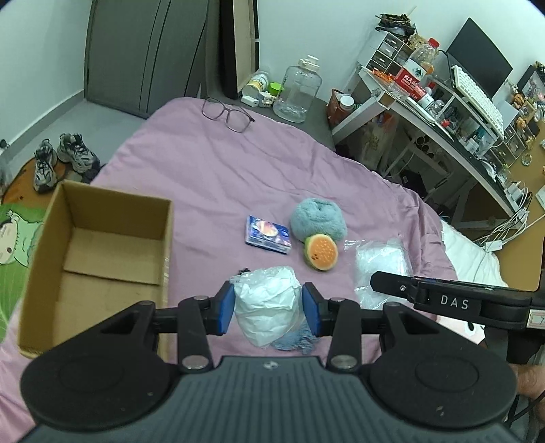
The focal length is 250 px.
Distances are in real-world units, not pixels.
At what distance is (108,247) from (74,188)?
3.81 inches

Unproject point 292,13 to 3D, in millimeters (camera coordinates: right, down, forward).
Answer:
(88, -865, 757)

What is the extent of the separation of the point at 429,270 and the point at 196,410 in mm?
653

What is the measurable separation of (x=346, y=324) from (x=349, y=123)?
794 mm

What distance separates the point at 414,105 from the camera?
1.957 feet

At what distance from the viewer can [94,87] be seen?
1.065 metres

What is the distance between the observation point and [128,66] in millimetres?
978

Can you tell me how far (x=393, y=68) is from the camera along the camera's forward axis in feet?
2.404

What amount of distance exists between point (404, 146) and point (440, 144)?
0.337 metres

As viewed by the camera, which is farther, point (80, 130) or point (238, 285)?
point (80, 130)

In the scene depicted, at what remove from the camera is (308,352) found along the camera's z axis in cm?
31.6

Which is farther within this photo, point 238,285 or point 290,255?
point 290,255

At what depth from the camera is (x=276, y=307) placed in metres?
0.129

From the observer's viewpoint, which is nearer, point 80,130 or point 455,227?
point 80,130

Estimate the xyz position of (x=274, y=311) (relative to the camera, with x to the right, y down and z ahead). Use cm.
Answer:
(0.2, 4.5, 13.0)

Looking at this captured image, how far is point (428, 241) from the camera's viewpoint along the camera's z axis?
0.606m

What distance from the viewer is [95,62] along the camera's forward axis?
0.947m
